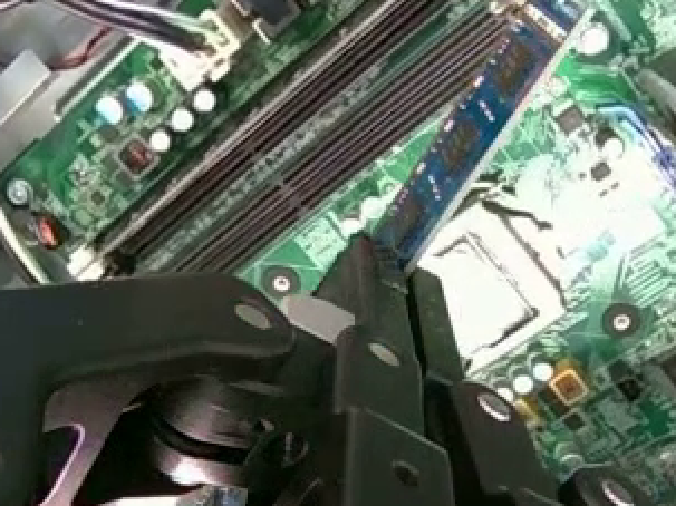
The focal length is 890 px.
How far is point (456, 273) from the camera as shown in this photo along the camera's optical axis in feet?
0.875

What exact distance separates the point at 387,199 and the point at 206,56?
2.67 inches

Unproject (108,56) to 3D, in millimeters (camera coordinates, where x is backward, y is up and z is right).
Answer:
(-264, 57, -67)

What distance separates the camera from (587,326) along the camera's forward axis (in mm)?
276

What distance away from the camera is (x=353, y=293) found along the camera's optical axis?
148 millimetres

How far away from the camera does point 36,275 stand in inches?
10.95

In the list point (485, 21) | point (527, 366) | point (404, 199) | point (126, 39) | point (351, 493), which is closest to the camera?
point (351, 493)

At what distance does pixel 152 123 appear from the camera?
0.260m

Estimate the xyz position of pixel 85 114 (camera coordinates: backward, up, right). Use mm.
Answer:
(-264, 40, -74)

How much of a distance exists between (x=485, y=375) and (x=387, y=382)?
17.2 centimetres

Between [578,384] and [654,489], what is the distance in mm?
54

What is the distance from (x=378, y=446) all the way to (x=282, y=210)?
0.173m

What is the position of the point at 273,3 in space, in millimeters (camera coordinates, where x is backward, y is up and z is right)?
(-218, 59, -16)

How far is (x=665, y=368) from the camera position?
0.277m

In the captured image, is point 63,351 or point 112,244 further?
point 112,244

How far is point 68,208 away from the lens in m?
0.275

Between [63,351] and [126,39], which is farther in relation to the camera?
[126,39]

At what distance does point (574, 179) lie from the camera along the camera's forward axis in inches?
10.22

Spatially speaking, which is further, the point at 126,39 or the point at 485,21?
the point at 126,39

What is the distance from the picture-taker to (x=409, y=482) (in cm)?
9.4

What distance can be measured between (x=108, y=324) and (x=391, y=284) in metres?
0.065

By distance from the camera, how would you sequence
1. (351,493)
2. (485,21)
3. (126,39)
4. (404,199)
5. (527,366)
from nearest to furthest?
(351,493) < (404,199) < (485,21) < (126,39) < (527,366)

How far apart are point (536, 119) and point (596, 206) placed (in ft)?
0.104
